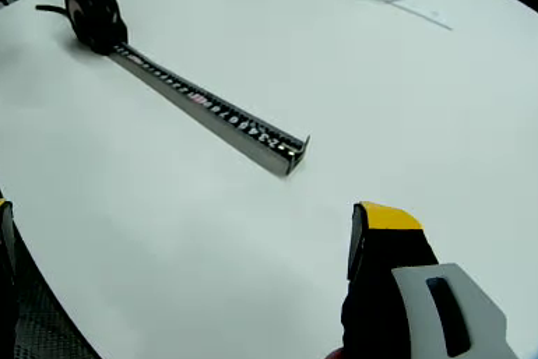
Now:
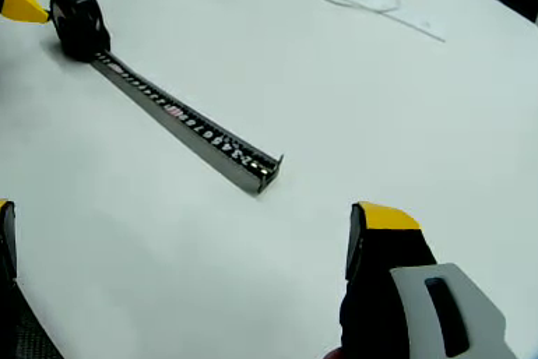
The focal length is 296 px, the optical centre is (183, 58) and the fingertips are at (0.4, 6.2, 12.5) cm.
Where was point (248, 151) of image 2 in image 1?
[274, 134]
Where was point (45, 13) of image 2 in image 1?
[60, 7]
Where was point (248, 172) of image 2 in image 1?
[275, 154]
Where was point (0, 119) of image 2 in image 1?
[18, 113]
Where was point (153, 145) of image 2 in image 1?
[174, 133]
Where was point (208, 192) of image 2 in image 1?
[232, 177]
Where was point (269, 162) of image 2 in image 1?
[296, 144]
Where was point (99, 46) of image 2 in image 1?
[117, 39]
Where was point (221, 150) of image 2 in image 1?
[248, 134]
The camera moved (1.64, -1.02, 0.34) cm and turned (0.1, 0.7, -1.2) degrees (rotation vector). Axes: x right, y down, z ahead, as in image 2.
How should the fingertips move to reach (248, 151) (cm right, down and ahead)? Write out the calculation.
Same point in image 1: (274, 134)
Lens distortion: too large to triangulate
Depth ≈ 21.0 cm
Right of the camera ≈ 4.8 cm
Down from the camera ≈ 7.0 cm
From the fingertips = (right, down, depth) − fingertips = (4.8, 7.0, 21.0) − (0.4, 6.2, 12.5) = (4.4, 0.8, 8.5) cm
Between the fingers? no
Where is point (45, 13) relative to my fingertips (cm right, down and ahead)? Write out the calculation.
Same point in image 1: (60, 7)
Lens distortion: too large to triangulate
Depth ≈ 24.5 cm
Right of the camera ≈ -12.5 cm
Down from the camera ≈ -4.1 cm
From the fingertips = (right, down, depth) − fingertips = (-12.5, -4.1, 24.5) − (0.4, 6.2, 12.5) = (-12.9, -10.3, 12.0) cm
Between the fingers? no
